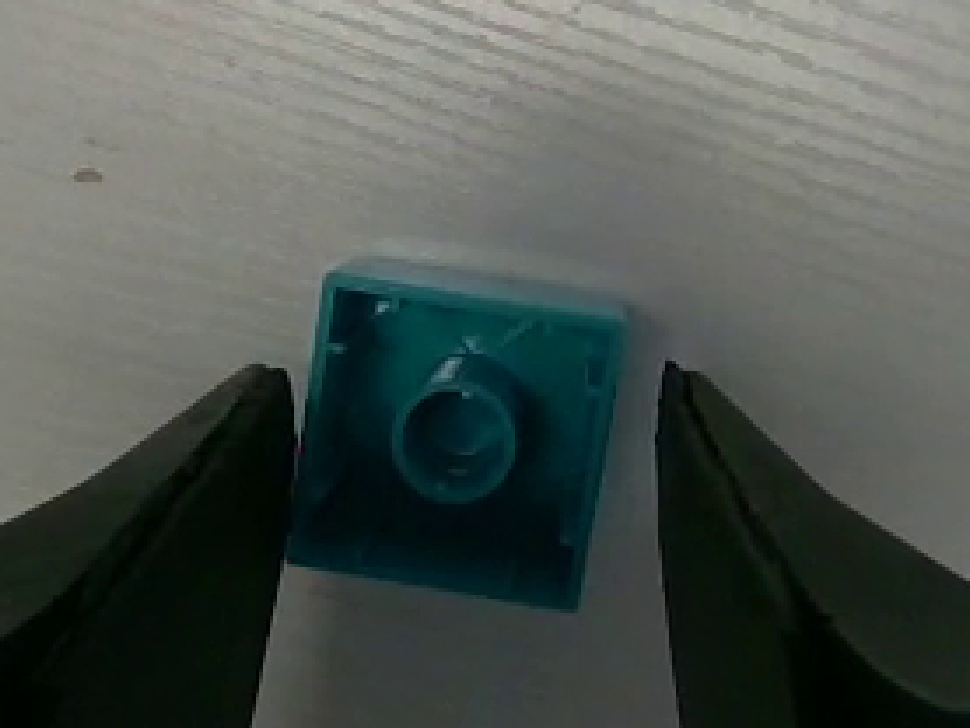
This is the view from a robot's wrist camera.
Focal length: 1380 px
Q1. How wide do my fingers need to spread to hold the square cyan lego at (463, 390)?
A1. approx. 3.1 cm

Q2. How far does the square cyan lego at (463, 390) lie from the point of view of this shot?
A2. approx. 14.4 cm

